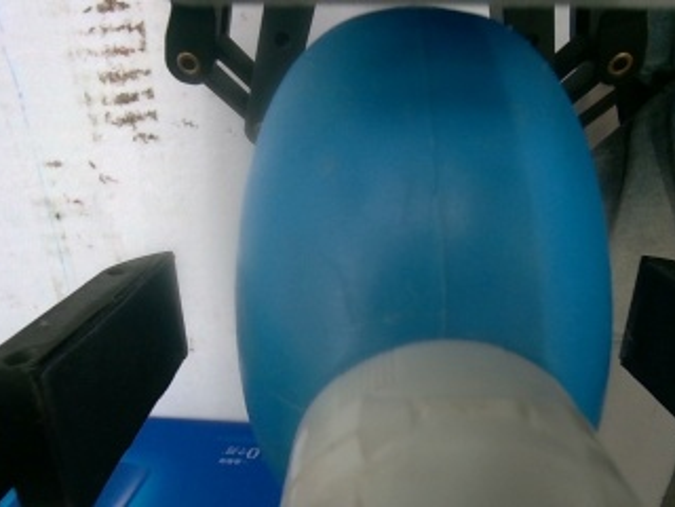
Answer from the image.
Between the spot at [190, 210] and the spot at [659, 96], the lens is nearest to the spot at [190, 210].
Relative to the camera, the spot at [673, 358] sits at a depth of 80mm.
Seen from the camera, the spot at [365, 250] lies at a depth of 83mm.
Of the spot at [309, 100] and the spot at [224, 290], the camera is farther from the spot at [224, 290].
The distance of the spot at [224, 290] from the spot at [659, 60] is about 377mm.
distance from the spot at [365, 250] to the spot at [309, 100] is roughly 35mm
